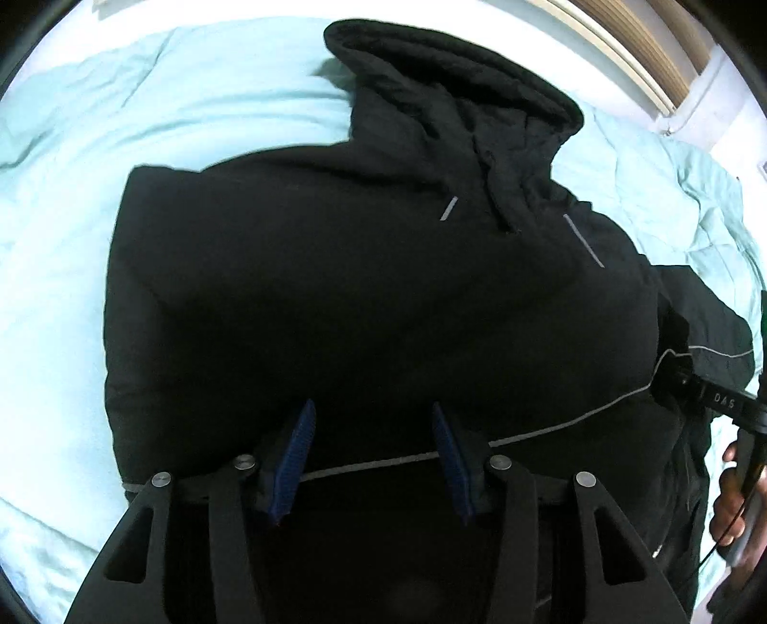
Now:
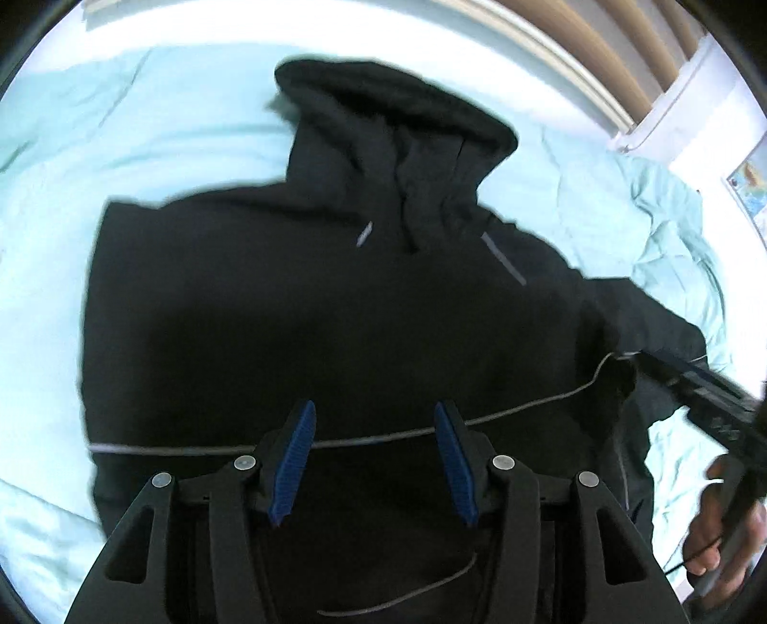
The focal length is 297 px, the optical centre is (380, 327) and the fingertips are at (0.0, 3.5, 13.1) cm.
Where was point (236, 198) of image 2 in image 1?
[297, 159]
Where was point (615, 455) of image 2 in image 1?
[682, 454]
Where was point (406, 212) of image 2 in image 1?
[490, 185]
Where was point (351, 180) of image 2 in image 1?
[428, 146]
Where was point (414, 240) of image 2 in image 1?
[503, 216]
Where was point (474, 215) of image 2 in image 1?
[553, 193]
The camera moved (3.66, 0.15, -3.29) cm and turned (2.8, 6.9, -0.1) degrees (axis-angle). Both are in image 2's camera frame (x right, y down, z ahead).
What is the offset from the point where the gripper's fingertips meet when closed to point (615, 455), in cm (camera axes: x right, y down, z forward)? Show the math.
In image 1: (682, 454)
Lens distortion: too large to triangulate
Estimated depth ≈ 20.9 cm
Right of the camera ≈ 23.9 cm
Down from the camera ≈ 13.0 cm
Offset = (right, down, depth) − fingertips = (23.9, 13.0, 20.9) − (0.0, 3.5, 13.1) = (23.9, 9.5, 7.8) cm
Would closing now pinch that exact spot? no
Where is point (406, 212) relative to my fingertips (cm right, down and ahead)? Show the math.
In image 1: (490, 185)
Lens distortion: too large to triangulate
Estimated depth ≈ 24.4 cm
Right of the camera ≈ 2.2 cm
Down from the camera ≈ -9.9 cm
Offset = (right, down, depth) − fingertips = (2.2, -9.9, 24.4) − (0.0, 3.5, 13.1) = (2.2, -13.4, 11.3) cm
Would closing now pinch that exact spot? no
